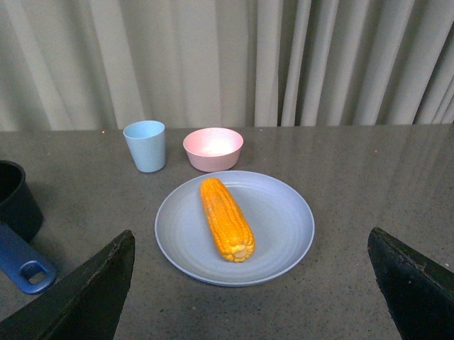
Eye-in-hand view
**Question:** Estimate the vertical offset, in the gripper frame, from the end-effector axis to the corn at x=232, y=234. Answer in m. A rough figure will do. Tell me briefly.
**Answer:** It's 0.17 metres down.

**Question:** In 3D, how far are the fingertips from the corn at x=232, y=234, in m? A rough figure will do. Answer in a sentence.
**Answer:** Right now, the corn at x=232, y=234 is 0.26 metres from the gripper tips.

